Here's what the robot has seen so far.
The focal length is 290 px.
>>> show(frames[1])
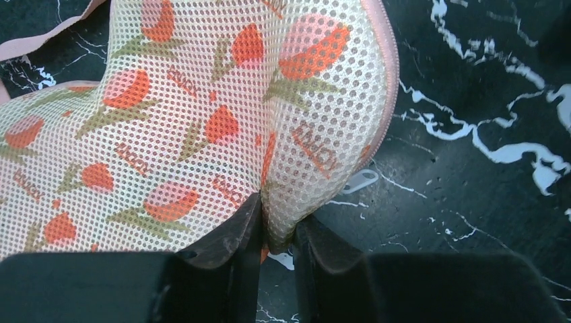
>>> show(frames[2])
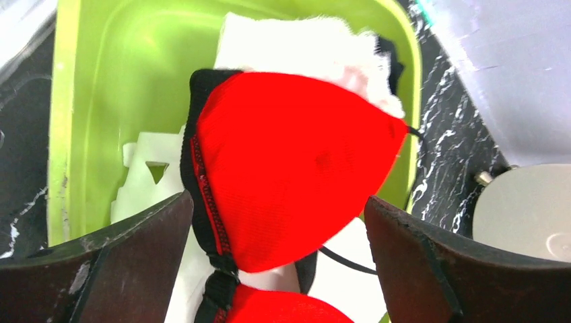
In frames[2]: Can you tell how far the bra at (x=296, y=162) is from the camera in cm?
17 cm

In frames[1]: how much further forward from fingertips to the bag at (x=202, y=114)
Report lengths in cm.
5 cm

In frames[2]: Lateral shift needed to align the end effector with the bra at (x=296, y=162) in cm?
right: 1 cm

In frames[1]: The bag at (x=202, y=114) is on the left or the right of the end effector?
left

